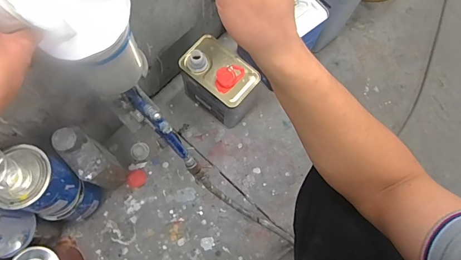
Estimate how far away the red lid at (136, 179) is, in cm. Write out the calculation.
Edge pixels: (126, 178), (146, 178)
Physical span ≈ 4.8 cm
Apparent span = 146 − 126 = 20 px
Focal length ≈ 350 px
Depth = focal length × physical span ÷ apparent span = 350 × 4.8 ÷ 20 = 84.0 cm
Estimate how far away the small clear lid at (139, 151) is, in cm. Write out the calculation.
Edge pixels: (130, 151), (149, 151)
Physical span ≈ 5.0 cm
Apparent span = 149 − 130 = 19 px
Depth = focal length × physical span ÷ apparent span = 350 × 5.0 ÷ 19 = 92.1 cm
